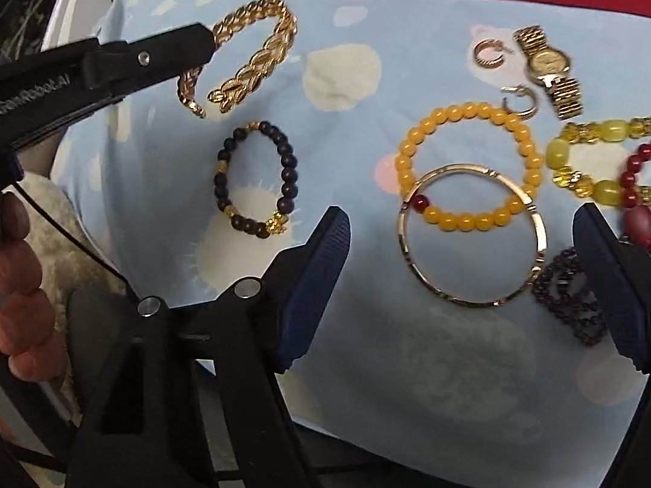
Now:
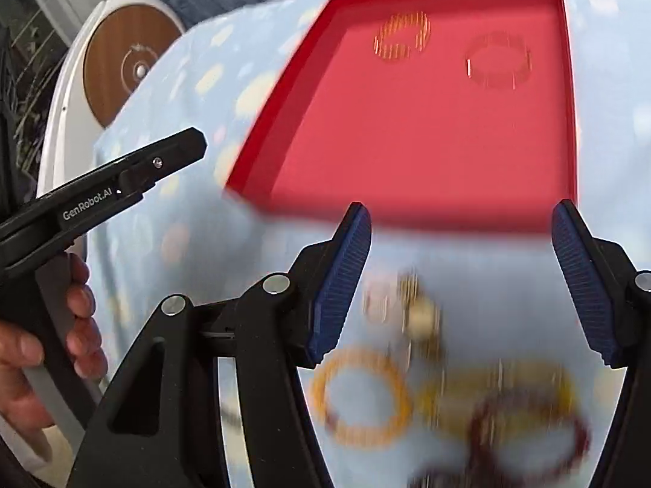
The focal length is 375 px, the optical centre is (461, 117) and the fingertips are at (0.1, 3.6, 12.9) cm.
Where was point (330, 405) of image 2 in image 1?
[418, 181]
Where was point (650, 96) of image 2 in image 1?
out of view
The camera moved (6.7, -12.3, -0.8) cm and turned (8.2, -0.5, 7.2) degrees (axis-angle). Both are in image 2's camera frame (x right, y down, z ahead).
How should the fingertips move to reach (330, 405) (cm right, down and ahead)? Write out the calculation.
Same point in image 1: (418, 181)
Lens distortion: too large to triangulate
Depth by eye ≈ 16.7 cm
Right of the camera ≈ -8.0 cm
Down from the camera ≈ 17.5 cm
From the fingertips = (right, down, depth) - fingertips = (-8.0, 17.5, 16.7) - (0.1, 3.6, 12.9) = (-8.1, 13.9, 3.8) cm
Would the fingertips close on that exact spot? no
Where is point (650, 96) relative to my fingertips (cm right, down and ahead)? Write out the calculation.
Same point in image 1: out of view, so can't triangulate
Depth by eye ≈ 26.5 cm
Right of the camera ≈ 14.7 cm
Down from the camera ≈ -1.7 cm
From the fingertips = (right, down, depth) - fingertips = (14.7, -1.7, 26.5) - (0.1, 3.6, 12.9) = (14.6, -5.3, 13.6) cm
Would the fingertips close on that exact spot? no
